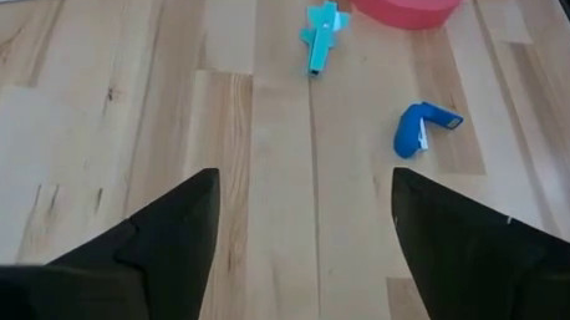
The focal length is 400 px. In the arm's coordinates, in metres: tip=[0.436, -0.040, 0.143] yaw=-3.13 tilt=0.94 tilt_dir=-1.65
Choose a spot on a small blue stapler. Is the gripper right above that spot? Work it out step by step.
Small blue stapler: at (417, 127)
Spot straight below the gripper: (257, 289)
Error right in the picture ~ 0.112 m
Error up in the picture ~ 0.109 m
Picture right, in the arm's axes = (cos(yaw), sin(yaw)) = (cos(-3.13), sin(-3.13)) = (-1.000, -0.012)
Picture up, in the arm's axes = (-sin(yaw), cos(yaw)) = (0.012, -1.000)
Move = error right * picture right + error up * picture up = 0.112 * (-1.000, -0.012) + 0.109 * (0.012, -1.000) = (-0.111, -0.110) m
Goal = tip + move = (0.436, -0.040) + (-0.111, -0.110) = (0.325, -0.150) m
Distance to move = sqrt((-0.111)**2 + (-0.110)**2) = 0.156 m
Lined up (within 0.02 m)? 0.156 >= 0.02, so no
